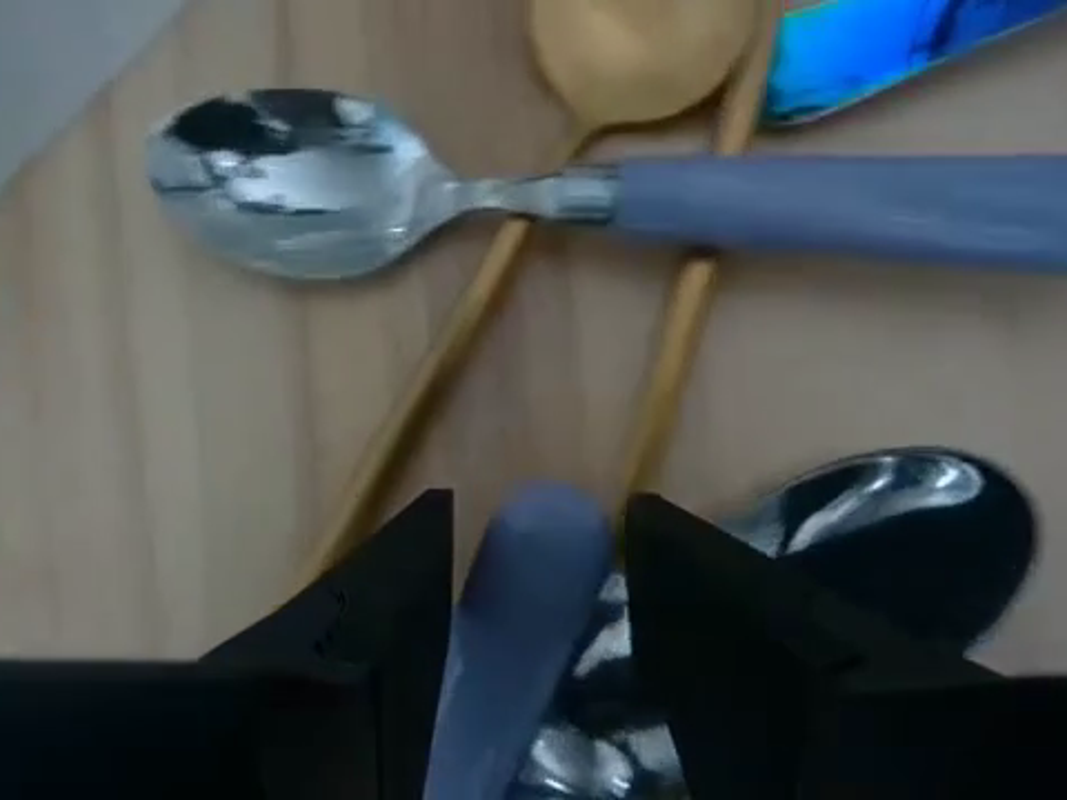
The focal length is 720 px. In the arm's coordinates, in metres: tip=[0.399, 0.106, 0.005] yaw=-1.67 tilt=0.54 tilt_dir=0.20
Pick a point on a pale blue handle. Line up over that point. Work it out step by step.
Pale blue handle: pixel (1063, 214)
Where the gripper would land: (553, 532)
Error right in the image ≈ 0.075 m
Error up in the image ≈ 0.046 m
Image right, in the arm's axes = (cos(yaw), sin(yaw)) = (cos(-1.67), sin(-1.67)) = (-0.099, -0.995)
Image up, in the arm's axes = (-sin(yaw), cos(yaw)) = (0.995, -0.099)
Move = error right · image right + error up · image up = 0.075 · (-0.099, -0.995) + 0.046 · (0.995, -0.099) = (0.038, -0.079) m
Target = tip + move = (0.399, 0.106) + (0.038, -0.079) = (0.437, 0.027) m
Length of the move = √(0.038² + (-0.079)²) = 0.088 m
Lined up already (within 0.02 m)? 0.088 ≥ 0.02, so no
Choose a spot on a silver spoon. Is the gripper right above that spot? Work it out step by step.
Silver spoon: pixel (301, 181)
Where the gripper would land: (553, 532)
Error right in the image ≈ -0.041 m
Error up in the image ≈ 0.058 m
Image right, in the arm's axes = (cos(yaw), sin(yaw)) = (cos(-1.67), sin(-1.67)) = (-0.099, -0.995)
Image up, in the arm's axes = (-sin(yaw), cos(yaw)) = (0.995, -0.099)
Move = error right · image right + error up · image up = -0.041 · (-0.099, -0.995) + 0.058 · (0.995, -0.099) = (0.062, 0.035) m
Target = tip + move = (0.399, 0.106) + (0.062, 0.035) = (0.461, 0.141) m
Length of the move = √(0.062² + 0.035²) = 0.071 m
Lined up (within 0.02 m)? 0.071 ≥ 0.02, so no
